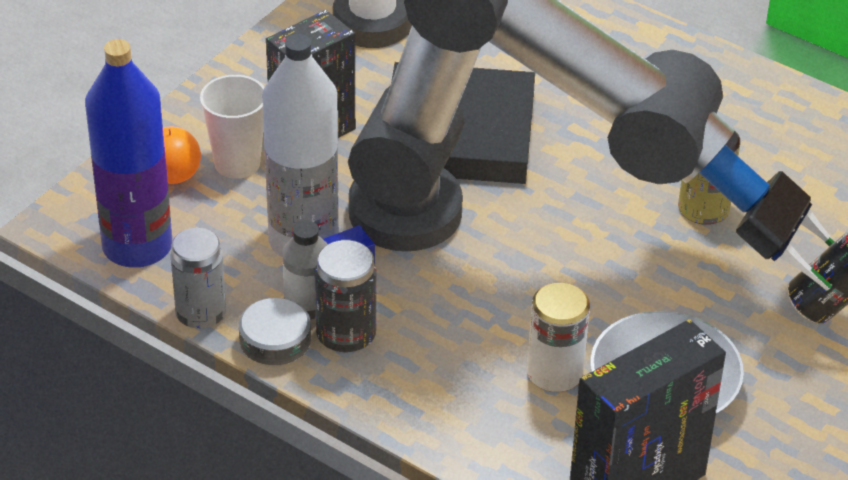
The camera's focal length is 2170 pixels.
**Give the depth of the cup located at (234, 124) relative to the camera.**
2.71 m

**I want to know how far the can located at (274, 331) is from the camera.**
2.55 m

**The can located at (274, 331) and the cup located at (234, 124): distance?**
0.31 m

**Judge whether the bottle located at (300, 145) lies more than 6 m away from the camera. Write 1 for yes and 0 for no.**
0

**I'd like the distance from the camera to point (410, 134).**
2.60 m

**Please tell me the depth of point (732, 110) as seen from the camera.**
2.91 m

